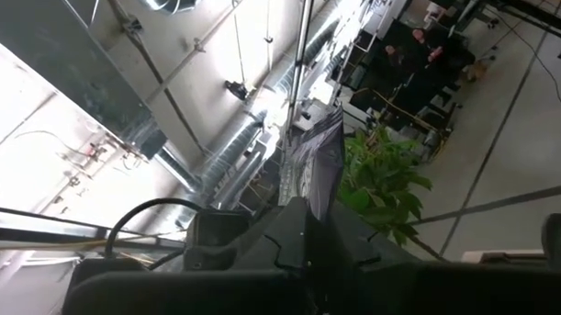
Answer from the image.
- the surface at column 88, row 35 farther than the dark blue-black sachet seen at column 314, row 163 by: 1.6 m
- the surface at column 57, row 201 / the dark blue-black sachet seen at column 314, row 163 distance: 2.9 m
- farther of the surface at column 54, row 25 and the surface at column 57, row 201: the surface at column 57, row 201
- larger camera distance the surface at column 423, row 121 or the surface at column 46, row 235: the surface at column 423, row 121
